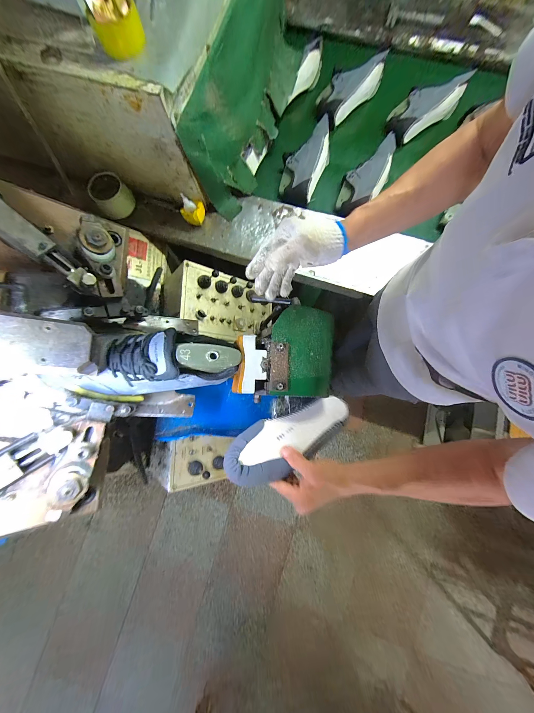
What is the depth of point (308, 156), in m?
0.80
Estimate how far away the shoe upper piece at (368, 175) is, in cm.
81.4
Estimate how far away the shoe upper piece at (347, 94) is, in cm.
85.2
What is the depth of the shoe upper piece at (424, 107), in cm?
83.5
